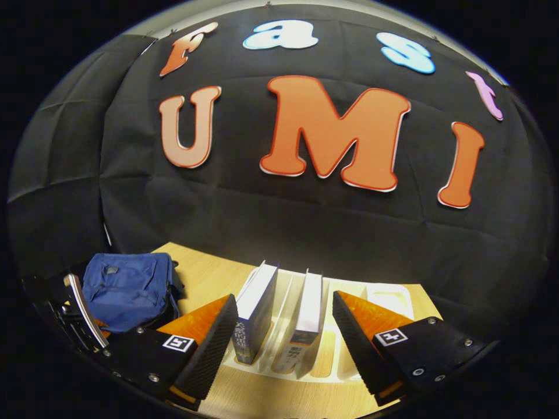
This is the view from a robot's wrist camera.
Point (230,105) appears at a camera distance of 43.6 cm.
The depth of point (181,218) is 64.6 cm.
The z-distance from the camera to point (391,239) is 49.0 cm.
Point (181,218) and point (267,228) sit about 34.7 cm from each other.
